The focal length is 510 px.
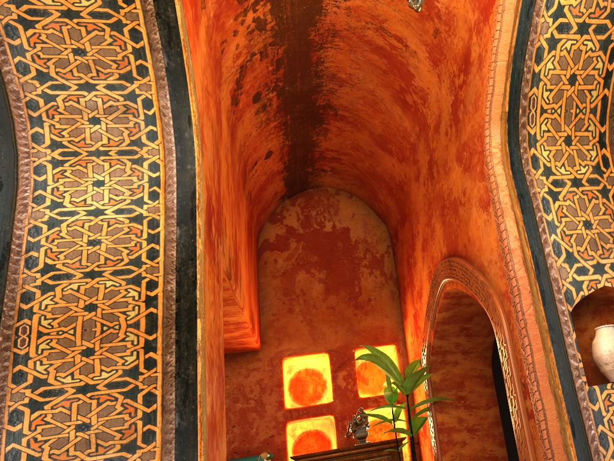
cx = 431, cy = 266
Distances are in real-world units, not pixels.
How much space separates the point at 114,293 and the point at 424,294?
12.6 ft

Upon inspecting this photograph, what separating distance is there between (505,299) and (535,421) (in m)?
0.92

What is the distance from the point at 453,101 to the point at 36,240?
3332 millimetres

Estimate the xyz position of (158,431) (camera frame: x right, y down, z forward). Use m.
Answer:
(-1.43, 0.88, 2.72)

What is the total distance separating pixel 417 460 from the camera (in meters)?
7.14

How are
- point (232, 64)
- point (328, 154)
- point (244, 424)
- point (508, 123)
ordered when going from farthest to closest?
point (328, 154), point (244, 424), point (232, 64), point (508, 123)

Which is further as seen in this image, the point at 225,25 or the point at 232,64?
the point at 232,64

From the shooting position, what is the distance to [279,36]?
493 centimetres

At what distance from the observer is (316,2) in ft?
15.8

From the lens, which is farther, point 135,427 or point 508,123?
point 508,123

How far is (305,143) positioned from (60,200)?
4.12 m

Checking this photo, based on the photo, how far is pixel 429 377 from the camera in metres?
6.33

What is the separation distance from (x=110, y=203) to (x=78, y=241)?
0.93 feet

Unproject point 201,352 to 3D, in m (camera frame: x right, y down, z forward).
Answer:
(-1.29, 0.49, 2.90)

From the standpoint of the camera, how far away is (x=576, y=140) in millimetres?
3967

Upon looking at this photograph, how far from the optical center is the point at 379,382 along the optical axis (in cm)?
816

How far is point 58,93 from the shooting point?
118 inches

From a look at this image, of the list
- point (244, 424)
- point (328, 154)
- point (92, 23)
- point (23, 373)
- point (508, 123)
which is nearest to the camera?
point (23, 373)

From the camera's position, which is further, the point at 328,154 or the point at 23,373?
the point at 328,154

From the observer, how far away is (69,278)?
9.45ft

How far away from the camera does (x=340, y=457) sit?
6.39 meters

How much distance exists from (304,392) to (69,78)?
574cm

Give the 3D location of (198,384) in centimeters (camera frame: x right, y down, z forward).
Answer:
(-128, 65, 284)
